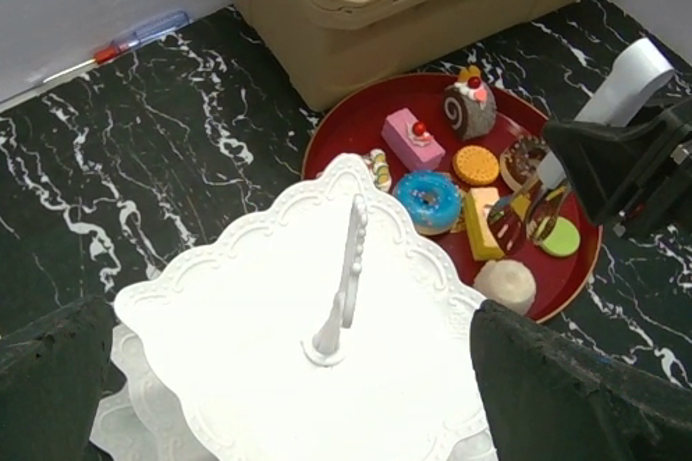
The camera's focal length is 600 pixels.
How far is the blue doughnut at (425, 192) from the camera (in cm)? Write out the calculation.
Real span ≈ 6.4 cm
Edge pixels: (413, 173), (449, 227)
Span in the image = √((449 - 413)² + (227 - 173)²) = 65 px
Depth = focal length × real span / span in the image = 600 × 6.4 / 65 = 59.1 cm
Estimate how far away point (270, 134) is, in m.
0.65
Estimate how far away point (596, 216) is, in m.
0.39
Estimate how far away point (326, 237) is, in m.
0.31
